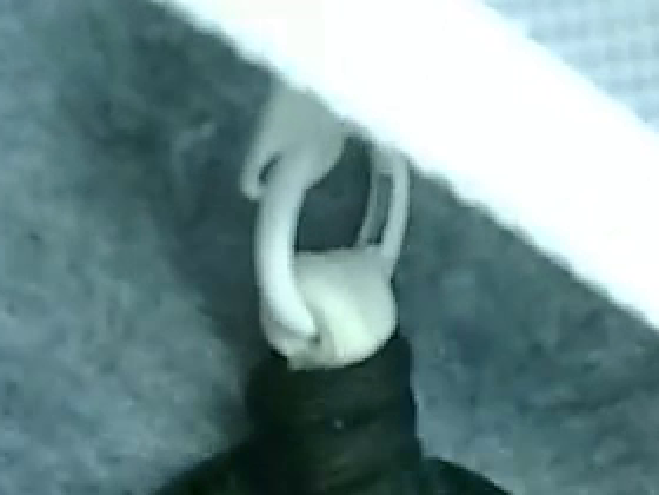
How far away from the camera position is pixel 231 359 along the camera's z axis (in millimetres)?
114

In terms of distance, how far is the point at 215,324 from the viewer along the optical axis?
0.372ft

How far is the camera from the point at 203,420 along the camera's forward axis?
11.6cm

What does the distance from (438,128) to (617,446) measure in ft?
0.135

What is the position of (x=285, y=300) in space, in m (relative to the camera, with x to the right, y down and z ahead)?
(-0.004, 0.005, 0.105)

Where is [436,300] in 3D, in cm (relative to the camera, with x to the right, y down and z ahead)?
(1.1, 0.6, 11.1)

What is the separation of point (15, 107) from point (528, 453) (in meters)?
0.065

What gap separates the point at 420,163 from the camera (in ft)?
0.346

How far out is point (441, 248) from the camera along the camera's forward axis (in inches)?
4.30

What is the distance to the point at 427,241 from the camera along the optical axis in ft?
0.357

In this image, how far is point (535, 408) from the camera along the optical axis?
11.4 cm

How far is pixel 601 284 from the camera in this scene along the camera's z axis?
109 millimetres

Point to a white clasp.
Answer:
[304, 248]

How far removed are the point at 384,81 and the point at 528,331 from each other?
31 mm
